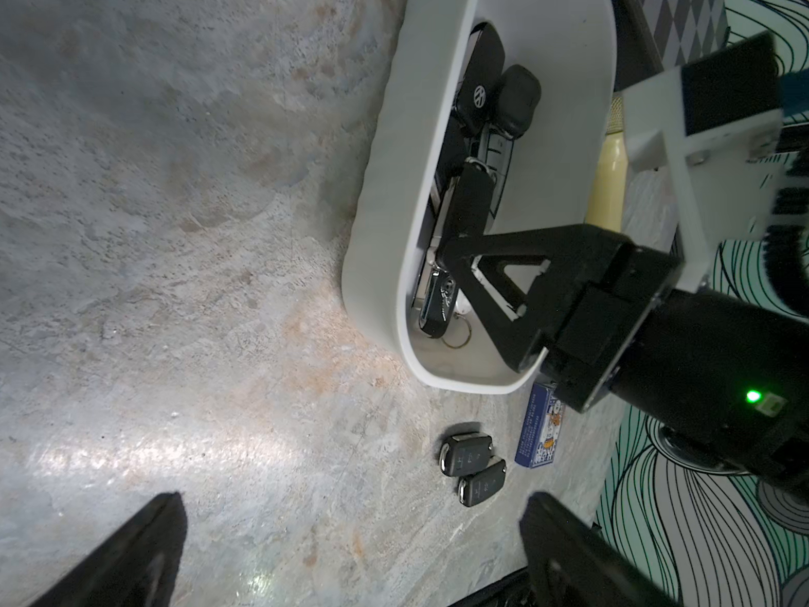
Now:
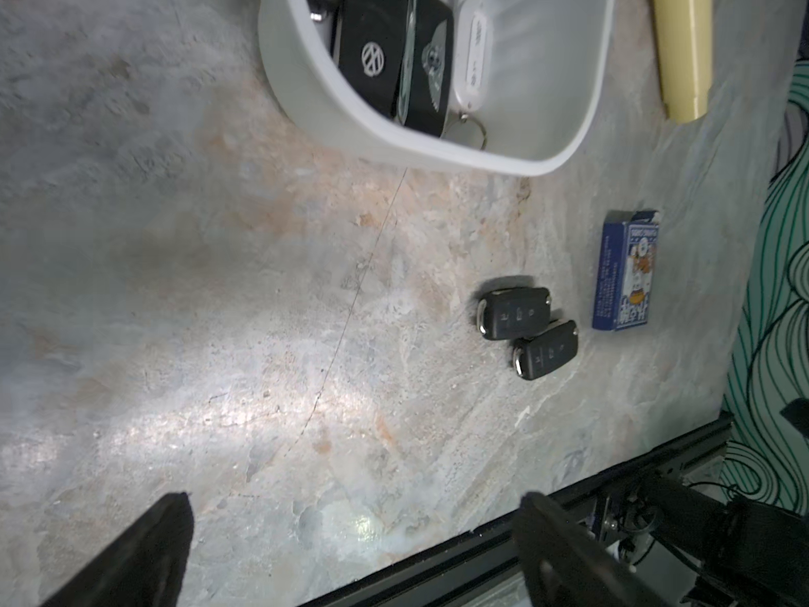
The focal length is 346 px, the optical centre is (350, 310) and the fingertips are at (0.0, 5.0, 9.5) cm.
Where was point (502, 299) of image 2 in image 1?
[460, 446]
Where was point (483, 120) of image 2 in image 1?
[470, 322]
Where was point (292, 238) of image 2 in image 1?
[327, 395]
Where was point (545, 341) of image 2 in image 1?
[483, 477]
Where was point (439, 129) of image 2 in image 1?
[443, 331]
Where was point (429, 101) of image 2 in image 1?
[441, 315]
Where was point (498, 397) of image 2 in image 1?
[442, 516]
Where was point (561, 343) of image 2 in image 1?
[494, 478]
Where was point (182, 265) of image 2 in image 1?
[248, 417]
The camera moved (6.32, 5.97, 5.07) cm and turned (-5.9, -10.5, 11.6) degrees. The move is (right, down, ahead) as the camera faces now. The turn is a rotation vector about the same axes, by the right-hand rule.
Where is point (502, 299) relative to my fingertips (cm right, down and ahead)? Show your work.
Same point in image 1: (460, 446)
Lens distortion: small, but non-square pixels can throw off triangulation
Depth ≈ 23.4 cm
Right of the camera = (x − centre x) × depth ÷ focal length = (502 − 350) × 23.4 ÷ 346 = 10.3 cm
Down from the camera = (y − centre y) × depth ÷ focal length = (299 − 310) × 23.4 ÷ 346 = -0.7 cm
From the fingertips = (right, down, depth) − fingertips = (10.3, -0.7, 23.4) − (0.0, 5.0, 9.5) = (10.3, -5.7, 13.9) cm
Between the fingers? no
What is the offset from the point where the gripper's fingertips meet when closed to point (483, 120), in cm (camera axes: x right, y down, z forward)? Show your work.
Same point in image 1: (470, 322)
Lens distortion: small, but non-square pixels can throw off triangulation
Depth ≈ 20.1 cm
Right of the camera ≈ 7.8 cm
Down from the camera ≈ -10.4 cm
From the fingertips = (right, down, depth) − fingertips = (7.8, -10.4, 20.1) − (0.0, 5.0, 9.5) = (7.8, -15.4, 10.6) cm
Between the fingers? no
